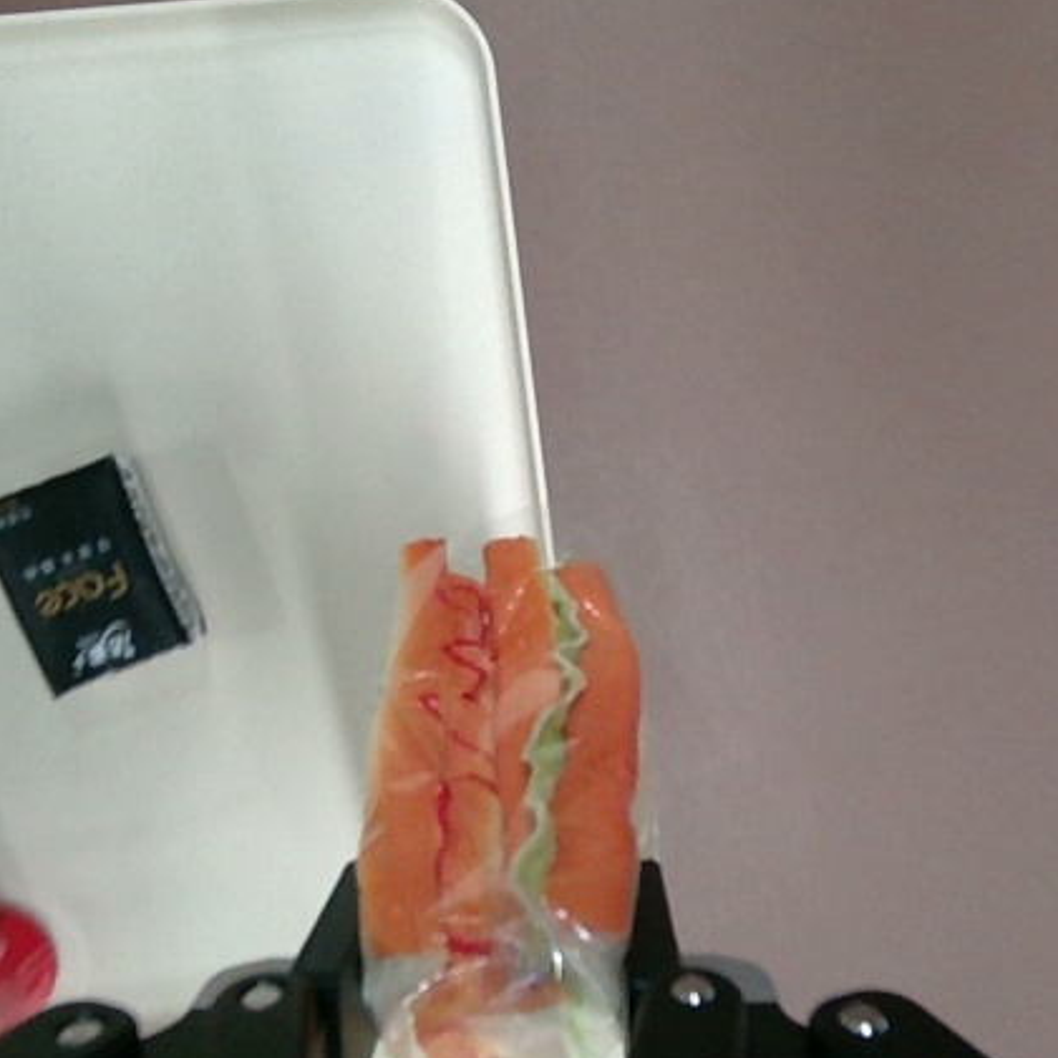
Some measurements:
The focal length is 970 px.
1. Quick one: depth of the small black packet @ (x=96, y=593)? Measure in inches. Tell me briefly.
From the viewpoint of this photo, the small black packet @ (x=96, y=593) is 13.2 inches away.
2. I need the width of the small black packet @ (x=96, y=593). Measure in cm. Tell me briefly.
A gripper closing on the small black packet @ (x=96, y=593) needs an opening of about 5.3 centimeters.
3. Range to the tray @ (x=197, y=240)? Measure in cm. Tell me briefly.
The distance from the camera to the tray @ (x=197, y=240) is 35.9 centimeters.
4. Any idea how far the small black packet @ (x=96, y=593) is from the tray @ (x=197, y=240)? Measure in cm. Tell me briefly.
The straight-line distance between the small black packet @ (x=96, y=593) and the tray @ (x=197, y=240) is 13.5 centimeters.
